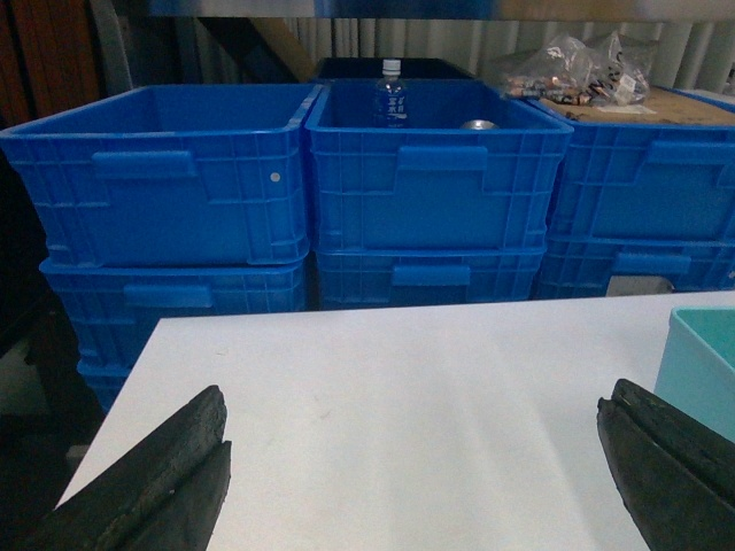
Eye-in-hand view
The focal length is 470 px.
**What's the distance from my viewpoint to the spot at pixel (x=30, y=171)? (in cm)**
Roughly 49.0 cm

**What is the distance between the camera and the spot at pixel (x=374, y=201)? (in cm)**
Roughly 57.1 cm

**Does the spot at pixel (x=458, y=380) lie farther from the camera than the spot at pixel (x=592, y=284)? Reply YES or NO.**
NO

